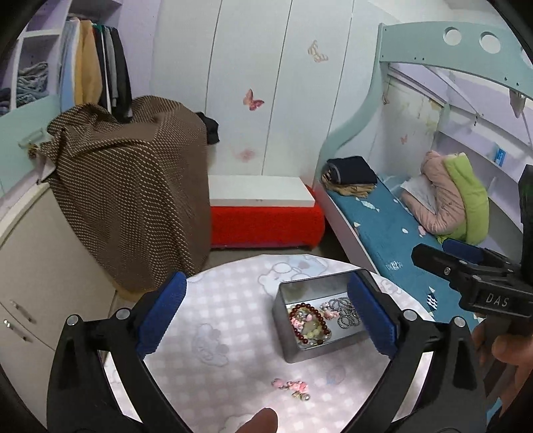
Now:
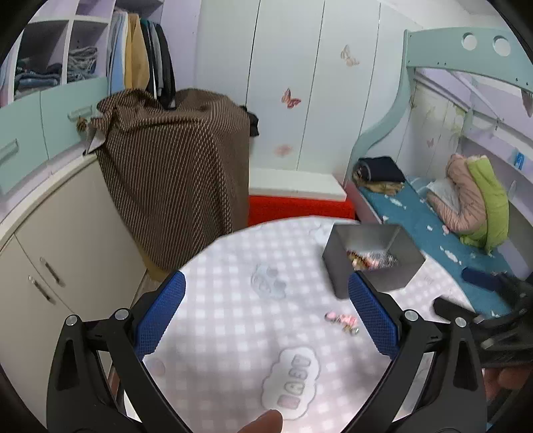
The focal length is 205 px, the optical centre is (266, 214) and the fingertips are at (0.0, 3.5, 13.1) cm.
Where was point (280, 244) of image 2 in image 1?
[224, 298]
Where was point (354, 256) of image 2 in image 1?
[306, 309]
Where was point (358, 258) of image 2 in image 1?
[312, 312]
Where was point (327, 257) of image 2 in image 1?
[277, 313]
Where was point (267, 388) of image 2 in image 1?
out of view
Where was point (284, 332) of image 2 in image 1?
[229, 400]
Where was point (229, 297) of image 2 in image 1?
[171, 363]
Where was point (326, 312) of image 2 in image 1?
[273, 379]
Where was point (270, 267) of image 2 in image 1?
[213, 328]
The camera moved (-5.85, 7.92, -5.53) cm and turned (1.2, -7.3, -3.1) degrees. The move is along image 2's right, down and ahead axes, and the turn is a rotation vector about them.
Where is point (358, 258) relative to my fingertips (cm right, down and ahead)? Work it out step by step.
Same point in image 1: (312, 312)
Lens distortion: too large to triangulate
Estimated depth ≈ 30.9 cm
Right of the camera ≈ 15.1 cm
Down from the camera ≈ 7.3 cm
Offset = (right, down, depth) - fingertips = (15.1, 7.3, 30.9) - (0.0, 3.5, 13.1) = (15.1, 3.8, 17.8) cm
Is that point where the fingertips would close? no
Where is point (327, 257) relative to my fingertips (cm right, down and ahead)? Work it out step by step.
Same point in image 1: (277, 313)
Lens distortion: too large to triangulate
Estimated depth ≈ 30.7 cm
Right of the camera ≈ 9.6 cm
Down from the camera ≈ 6.8 cm
Offset = (right, down, depth) - fingertips = (9.6, 6.8, 30.7) - (0.0, 3.5, 13.1) = (9.6, 3.3, 17.6) cm
Is that point where the fingertips would close? no
